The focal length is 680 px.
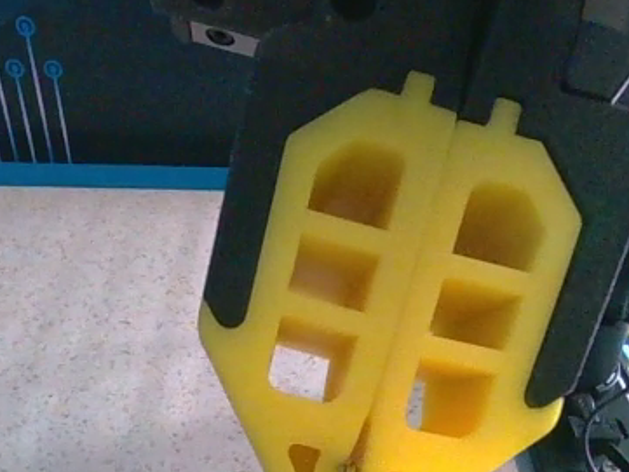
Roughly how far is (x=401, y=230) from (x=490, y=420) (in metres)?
0.028

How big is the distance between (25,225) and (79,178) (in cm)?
10.0

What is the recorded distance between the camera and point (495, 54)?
0.085 meters

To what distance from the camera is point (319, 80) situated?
0.086 meters

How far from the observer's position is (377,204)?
0.309 ft

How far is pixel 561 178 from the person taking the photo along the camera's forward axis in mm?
87

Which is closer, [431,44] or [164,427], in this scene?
[431,44]

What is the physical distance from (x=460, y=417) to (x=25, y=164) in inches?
26.84

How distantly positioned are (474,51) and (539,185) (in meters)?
0.019

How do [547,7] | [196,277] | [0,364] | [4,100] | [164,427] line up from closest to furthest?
[547,7]
[164,427]
[0,364]
[196,277]
[4,100]

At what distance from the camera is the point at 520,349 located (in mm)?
88

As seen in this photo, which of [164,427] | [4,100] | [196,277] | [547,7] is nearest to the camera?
[547,7]

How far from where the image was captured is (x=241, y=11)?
0.381 feet

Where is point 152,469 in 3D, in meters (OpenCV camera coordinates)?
(-0.091, 0.130, 0.367)

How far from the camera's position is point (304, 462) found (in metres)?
0.091

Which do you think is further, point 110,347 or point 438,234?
point 110,347

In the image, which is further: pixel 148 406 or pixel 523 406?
pixel 148 406

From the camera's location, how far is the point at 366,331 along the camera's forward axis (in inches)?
3.44

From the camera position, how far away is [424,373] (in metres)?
0.093

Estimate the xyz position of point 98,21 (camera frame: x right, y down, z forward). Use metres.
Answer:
(-0.198, -0.195, 0.639)

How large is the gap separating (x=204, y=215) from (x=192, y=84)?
0.140 metres

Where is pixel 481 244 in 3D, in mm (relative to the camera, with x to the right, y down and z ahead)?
(24, 1, 96)

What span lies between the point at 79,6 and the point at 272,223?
619mm
